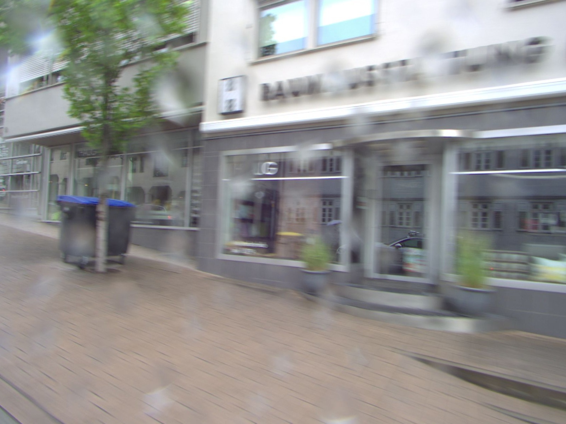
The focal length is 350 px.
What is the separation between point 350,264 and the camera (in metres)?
6.69

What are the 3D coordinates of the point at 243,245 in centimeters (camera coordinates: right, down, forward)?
(-81, 66, 700)

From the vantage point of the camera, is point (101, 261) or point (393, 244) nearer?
point (101, 261)

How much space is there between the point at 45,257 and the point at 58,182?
23.2 ft

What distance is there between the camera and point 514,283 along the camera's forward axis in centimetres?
502

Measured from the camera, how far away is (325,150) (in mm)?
6380

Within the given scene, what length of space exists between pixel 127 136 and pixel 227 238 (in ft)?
9.17

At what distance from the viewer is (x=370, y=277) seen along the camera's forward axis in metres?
6.75

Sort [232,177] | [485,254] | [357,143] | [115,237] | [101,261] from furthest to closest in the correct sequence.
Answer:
[232,177]
[115,237]
[101,261]
[357,143]
[485,254]

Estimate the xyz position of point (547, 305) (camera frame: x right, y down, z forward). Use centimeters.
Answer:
(357, 122, 486)

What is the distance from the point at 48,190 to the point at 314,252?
1162 centimetres

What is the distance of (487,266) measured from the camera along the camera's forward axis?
5.01 m

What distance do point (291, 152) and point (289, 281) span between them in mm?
2346

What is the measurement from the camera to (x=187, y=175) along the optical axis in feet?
30.8

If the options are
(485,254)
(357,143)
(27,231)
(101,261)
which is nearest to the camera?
(485,254)

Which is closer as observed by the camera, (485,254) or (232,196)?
(485,254)

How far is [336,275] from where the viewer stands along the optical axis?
6.10 m

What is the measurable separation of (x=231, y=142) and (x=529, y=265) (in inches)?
234

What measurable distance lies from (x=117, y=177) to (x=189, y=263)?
8.94 metres

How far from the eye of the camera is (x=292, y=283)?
6.41 m

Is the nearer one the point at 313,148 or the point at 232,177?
the point at 313,148

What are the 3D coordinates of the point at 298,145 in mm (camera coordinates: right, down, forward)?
(280, -1192, 6603)

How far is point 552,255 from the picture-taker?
20.8 ft
